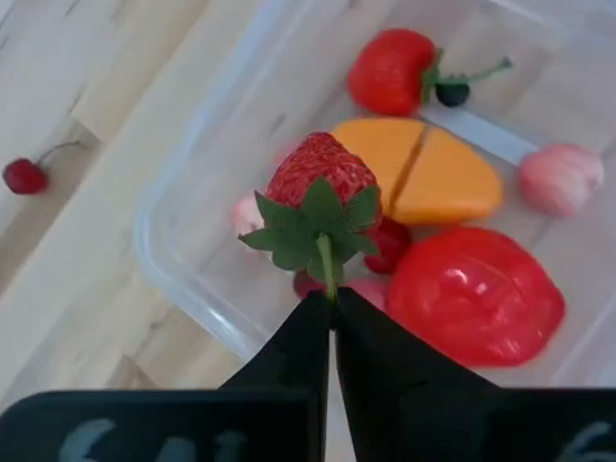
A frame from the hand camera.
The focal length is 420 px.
1. Please determine how far apart the red toy strawberry @ column 318, row 177 and the orange wedge @ column 427, row 170 are.
roughly 8.1 cm
2. how far away is the tupperware @ column 173, row 262 from the spot at pixel column 359, row 353
roughly 17.7 cm
3. How far is the orange wedge @ column 427, row 170 from where the picture was taken?
roughly 17.0 cm
4. Need depth of the red toy strawberry @ column 318, row 177 from the camera.
roughly 10.4 cm
5. How much depth separates the spot at pixel column 576, row 285 from the tupperware @ column 173, row 262?
roughly 4.3 cm
6. please estimate depth for the spot at pixel column 257, row 317
roughly 21.9 cm
7. What's the depth of the spot at pixel column 308, row 186 in this frame?
roughly 10.5 cm
8. Does the camera see the spot at pixel column 359, row 353 from a shorter distance than the spot at pixel column 152, row 211? Answer yes or no.
yes
